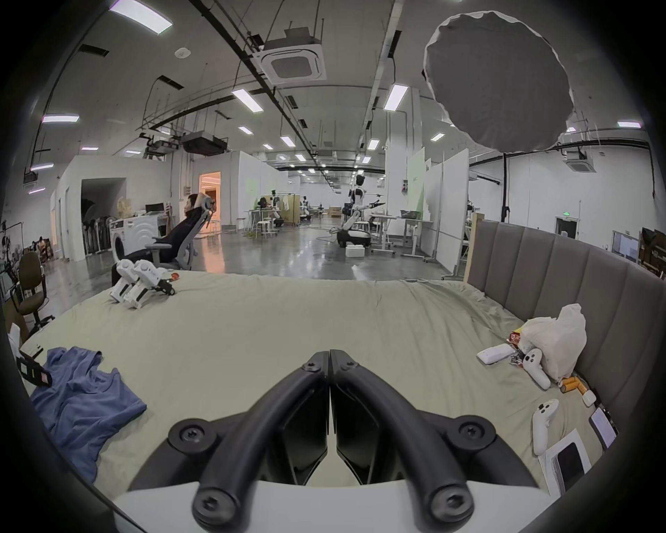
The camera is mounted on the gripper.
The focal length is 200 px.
how far behind point (447, 260), depth-wise, is point (382, 130)? -> 281 centimetres
For this image, is point (400, 118) less than 200 centimetres away from the camera? Write 1 for yes and 0 for no. -> 0
Is point (287, 212) nearer than 1000 centimetres to the camera or not? Write 1 for yes and 0 for no. -> 1
